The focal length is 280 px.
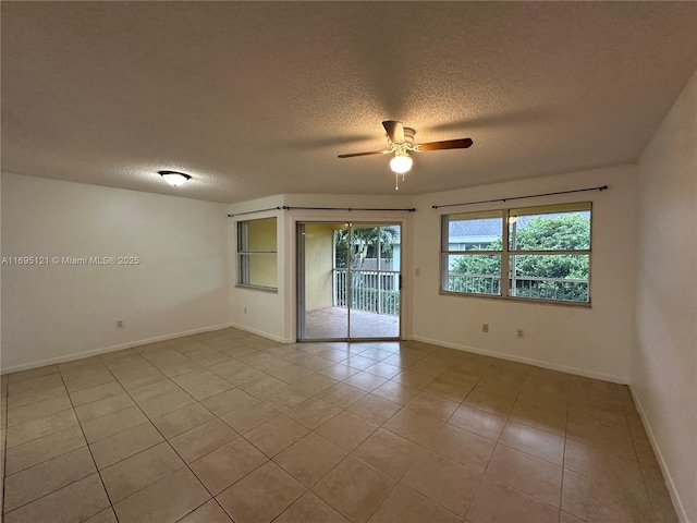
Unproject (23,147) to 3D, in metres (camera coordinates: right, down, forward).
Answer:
(-2.87, -1.01, 2.50)

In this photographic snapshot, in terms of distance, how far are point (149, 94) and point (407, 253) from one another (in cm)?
364

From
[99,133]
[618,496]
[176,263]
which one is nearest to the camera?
[618,496]

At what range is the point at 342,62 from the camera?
53.4 inches

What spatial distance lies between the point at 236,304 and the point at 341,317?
2.06 meters

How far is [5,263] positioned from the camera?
3299 millimetres

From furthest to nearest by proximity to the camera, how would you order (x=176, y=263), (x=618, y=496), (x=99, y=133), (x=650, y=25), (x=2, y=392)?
1. (x=176, y=263)
2. (x=2, y=392)
3. (x=99, y=133)
4. (x=618, y=496)
5. (x=650, y=25)

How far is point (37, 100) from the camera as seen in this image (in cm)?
171

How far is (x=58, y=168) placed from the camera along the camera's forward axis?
3.11m

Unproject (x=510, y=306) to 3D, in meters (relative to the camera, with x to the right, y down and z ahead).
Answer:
(2.11, 0.59, 3.68)

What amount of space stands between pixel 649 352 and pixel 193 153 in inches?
167

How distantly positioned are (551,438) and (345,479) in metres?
1.62

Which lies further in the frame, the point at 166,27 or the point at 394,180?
the point at 394,180

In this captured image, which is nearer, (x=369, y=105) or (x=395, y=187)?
(x=369, y=105)

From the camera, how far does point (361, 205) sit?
4398 millimetres

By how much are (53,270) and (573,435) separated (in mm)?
5830

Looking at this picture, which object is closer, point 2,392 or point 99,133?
point 99,133

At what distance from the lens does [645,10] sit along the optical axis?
105cm

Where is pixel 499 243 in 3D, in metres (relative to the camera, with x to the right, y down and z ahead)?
(2.05, -0.24, 3.83)

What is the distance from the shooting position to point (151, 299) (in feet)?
14.7

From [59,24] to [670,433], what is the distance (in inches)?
149

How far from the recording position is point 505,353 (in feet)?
12.2

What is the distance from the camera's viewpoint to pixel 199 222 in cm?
502
